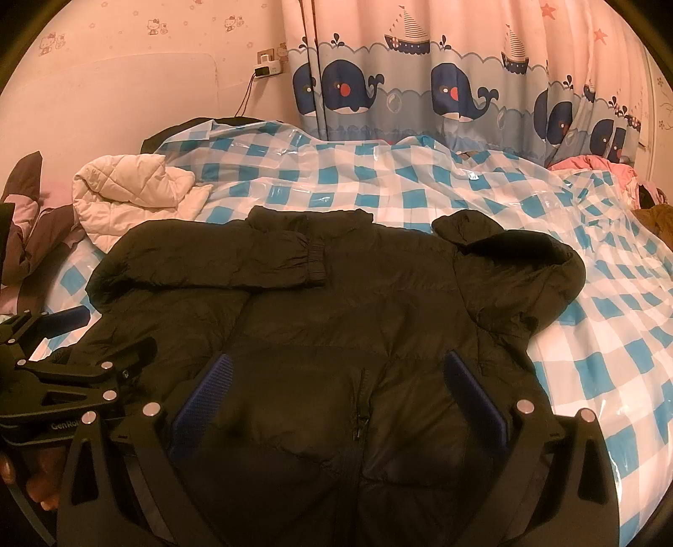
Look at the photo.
What's the z-distance of point (458, 296) from the camera? Answer in cm.
Answer: 26.2 cm
Find the real distance, not the image one, between point (266, 76) and point (392, 264). Answer in cm.
Answer: 111.5 cm
For this image, determine the depth of point (414, 254). Answer in cm.
Answer: 36.8 cm
What is the distance between the camera and point (457, 127)? Answer in cm.
Answer: 70.1 cm
Point (427, 172) vs point (261, 255): how much deeper into the scene is the first? Answer in cm.
Answer: 19.3 cm
Note to self: check how much farther point (266, 76) is from the camera than point (392, 264). Answer in cm.
Answer: 51.8 cm
Compute the norm of the vector from point (414, 254) to point (457, 127). Answer in cm.
Answer: 65.7 cm
